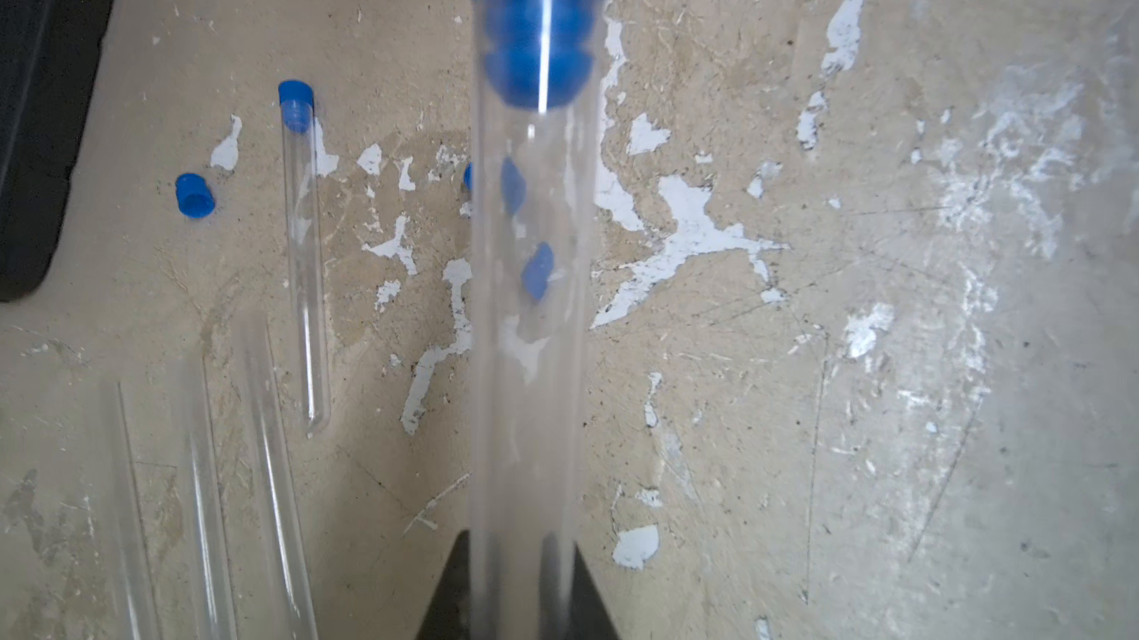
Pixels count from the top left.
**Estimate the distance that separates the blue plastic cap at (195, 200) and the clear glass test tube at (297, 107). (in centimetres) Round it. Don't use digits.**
eight centimetres

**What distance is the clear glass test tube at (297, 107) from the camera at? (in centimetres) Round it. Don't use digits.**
twenty-four centimetres

